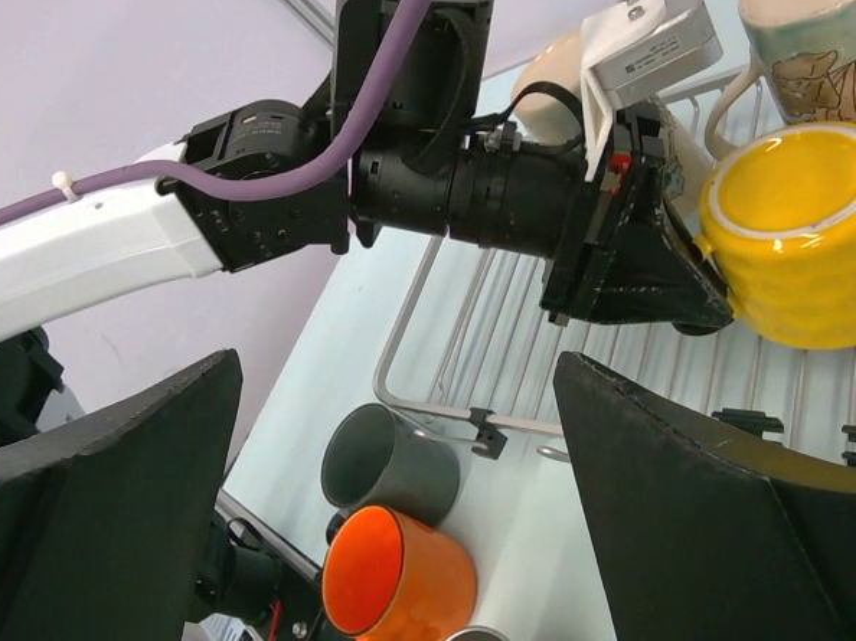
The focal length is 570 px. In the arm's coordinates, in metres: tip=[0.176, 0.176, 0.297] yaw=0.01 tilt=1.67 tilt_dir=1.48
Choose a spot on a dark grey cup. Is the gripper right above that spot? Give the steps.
Dark grey cup: pixel (360, 478)
Where the gripper would land: (789, 617)
Error right in the picture ≈ -0.269 m
Error up in the picture ≈ 0.162 m
Picture right, in the arm's axes = (cos(yaw), sin(yaw)) = (cos(0.01), sin(0.01)) = (1.000, 0.010)
Picture up, in the arm's axes = (-sin(yaw), cos(yaw)) = (-0.010, 1.000)
Move = error right × picture right + error up × picture up = -0.269 × (1.000, 0.010) + 0.162 × (-0.010, 1.000) = (-0.271, 0.159) m
New position = tip + move = (0.176, 0.176) + (-0.271, 0.159) = (-0.095, 0.335) m
Distance to move = √((-0.271)² + 0.159²) = 0.314 m
Lined up (within 0.02 m)? 0.314 ≥ 0.02, so no
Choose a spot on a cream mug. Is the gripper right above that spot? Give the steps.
Cream mug: pixel (796, 6)
Where the gripper would land: (789, 617)
Error right in the picture ≈ 0.156 m
Error up in the picture ≈ 0.178 m
Picture right, in the arm's axes = (cos(yaw), sin(yaw)) = (cos(0.01), sin(0.01)) = (1.000, 0.010)
Picture up, in the arm's axes = (-sin(yaw), cos(yaw)) = (-0.010, 1.000)
Move = error right × picture right + error up × picture up = 0.156 × (1.000, 0.010) + 0.178 × (-0.010, 1.000) = (0.154, 0.180) m
New position = tip + move = (0.176, 0.176) + (0.154, 0.180) = (0.330, 0.356) m
Distance to move = √(0.154² + 0.180²) = 0.237 m
Lined up (within 0.02 m)? 0.237 ≥ 0.02, so no
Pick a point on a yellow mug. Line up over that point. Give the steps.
Yellow mug: pixel (777, 202)
Where the gripper would land: (789, 617)
Error right in the picture ≈ 0.103 m, ignoring height (the point only appears left of the landing spot because of the viewpoint)
Error up in the picture ≈ 0.124 m
Picture right, in the arm's axes = (cos(yaw), sin(yaw)) = (cos(0.01), sin(0.01)) = (1.000, 0.010)
Picture up, in the arm's axes = (-sin(yaw), cos(yaw)) = (-0.010, 1.000)
Move = error right × picture right + error up × picture up = 0.103 × (1.000, 0.010) + 0.124 × (-0.010, 1.000) = (0.102, 0.125) m
New position = tip + move = (0.176, 0.176) + (0.102, 0.125) = (0.278, 0.301) m
Distance to move = √(0.102² + 0.125²) = 0.161 m
Lined up to begin with (within 0.02 m)? 0.161 ≥ 0.02, so no
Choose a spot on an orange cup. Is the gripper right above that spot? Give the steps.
Orange cup: pixel (399, 579)
Where the gripper would land: (789, 617)
Error right in the picture ≈ -0.192 m
Error up in the picture ≈ 0.047 m
Picture right, in the arm's axes = (cos(yaw), sin(yaw)) = (cos(0.01), sin(0.01)) = (1.000, 0.010)
Picture up, in the arm's axes = (-sin(yaw), cos(yaw)) = (-0.010, 1.000)
Move = error right × picture right + error up × picture up = -0.192 × (1.000, 0.010) + 0.047 × (-0.010, 1.000) = (-0.192, 0.045) m
New position = tip + move = (0.176, 0.176) + (-0.192, 0.045) = (-0.016, 0.221) m
Distance to move = √((-0.192)² + 0.045²) = 0.197 m
Lined up (within 0.02 m)? 0.197 ≥ 0.02, so no
